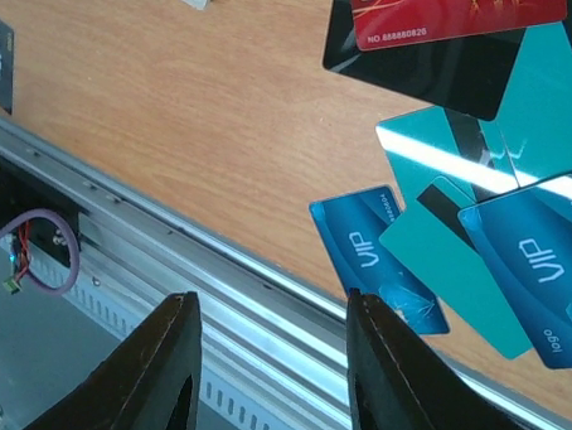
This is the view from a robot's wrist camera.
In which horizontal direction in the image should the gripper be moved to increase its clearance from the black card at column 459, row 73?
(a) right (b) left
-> b
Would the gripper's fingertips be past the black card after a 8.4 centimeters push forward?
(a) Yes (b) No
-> b
